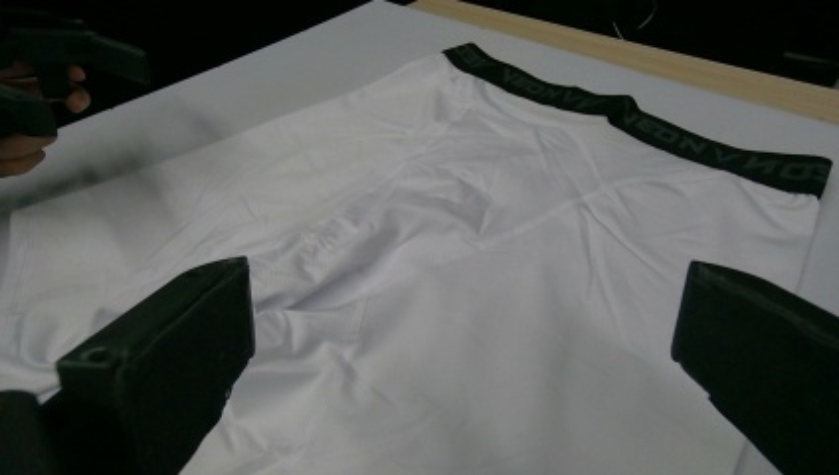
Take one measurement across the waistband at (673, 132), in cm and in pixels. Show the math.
True span ≈ 31.3 cm
Endpoints: (450, 60), (826, 182)
Span in the image = √((826 − 450)² + (182 − 60)²) = 395 px
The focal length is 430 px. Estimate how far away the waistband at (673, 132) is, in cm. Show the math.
Distance from the camera = focal length × true span / span in the image = 430 × 31.3 / 395 = 34.1 cm
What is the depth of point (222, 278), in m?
0.08
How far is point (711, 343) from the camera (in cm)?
8.1
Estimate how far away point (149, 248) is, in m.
0.30
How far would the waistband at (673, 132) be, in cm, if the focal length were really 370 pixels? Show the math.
Distance from the camera = focal length × true span / span in the image = 370 × 31.3 / 395 = 29.3 cm
